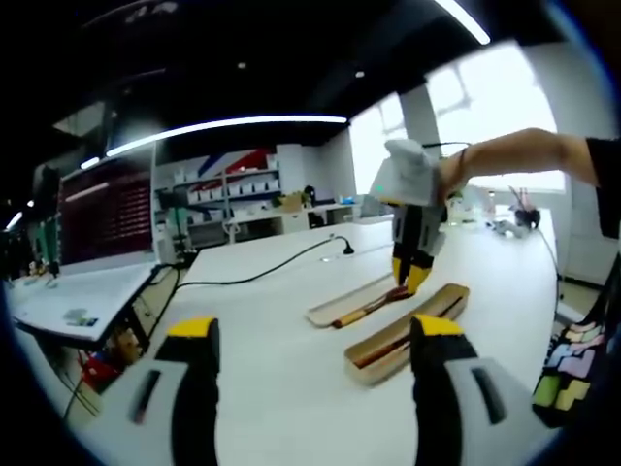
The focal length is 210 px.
Q1. Quick sanity check: the surface at (284,248) more than 70 centimeters out from the camera? Write 1 for yes and 0 for no.
A1. 1

Q2. From where this photo was taken, how far away is the surface at (471,317), in cm?
A2. It's about 21.7 centimeters away.

Q3. depth from camera for the surface at (443,264)
(in cm)
A3. Approximately 43.2 centimeters.

Q4. What is the distance between the camera and the surface at (213,322), in cm?
A4. Roughly 9.6 centimeters from the viewpoint.

Q5. Is the camera more than 9.8 centimeters away from the surface at (439,197)? Write 1 for yes and 0 for no.
A5. 1

Q6. Please report the distance between the lens and the surface at (388,106). (in cm)
A6. About 302.7 centimeters.

